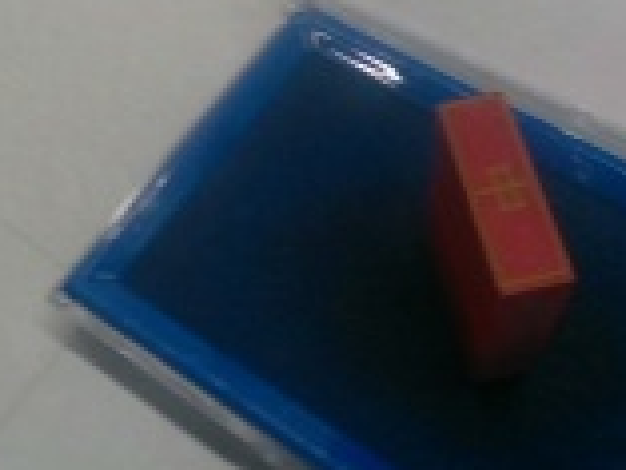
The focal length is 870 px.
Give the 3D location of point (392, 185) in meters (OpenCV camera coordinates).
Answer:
(0.016, -0.010, 0.174)

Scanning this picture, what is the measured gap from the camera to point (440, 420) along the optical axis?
0.152m

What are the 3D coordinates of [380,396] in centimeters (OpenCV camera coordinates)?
(1.2, 2.8, 15.4)

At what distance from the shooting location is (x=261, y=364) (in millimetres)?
159

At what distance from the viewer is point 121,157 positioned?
0.201 meters

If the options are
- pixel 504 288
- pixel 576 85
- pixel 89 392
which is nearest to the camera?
pixel 504 288

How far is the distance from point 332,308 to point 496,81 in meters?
0.073

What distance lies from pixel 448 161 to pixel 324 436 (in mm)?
53

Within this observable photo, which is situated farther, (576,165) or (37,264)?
(37,264)

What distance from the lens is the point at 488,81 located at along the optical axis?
0.200 metres

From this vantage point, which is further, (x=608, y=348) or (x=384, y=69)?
(x=384, y=69)

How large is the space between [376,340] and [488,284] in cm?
3.9

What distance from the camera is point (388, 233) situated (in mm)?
169

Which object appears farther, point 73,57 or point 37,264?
point 73,57

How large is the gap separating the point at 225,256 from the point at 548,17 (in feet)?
0.326

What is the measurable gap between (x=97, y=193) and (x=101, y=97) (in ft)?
0.088

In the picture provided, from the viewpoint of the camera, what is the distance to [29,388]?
17.8 cm

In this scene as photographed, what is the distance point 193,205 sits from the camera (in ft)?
0.572

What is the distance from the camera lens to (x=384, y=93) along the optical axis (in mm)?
184

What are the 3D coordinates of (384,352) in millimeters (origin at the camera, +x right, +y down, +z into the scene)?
(13, 21, 158)

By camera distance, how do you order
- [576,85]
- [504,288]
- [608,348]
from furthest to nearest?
1. [576,85]
2. [608,348]
3. [504,288]

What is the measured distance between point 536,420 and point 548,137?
56mm

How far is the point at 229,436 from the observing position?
0.558ft
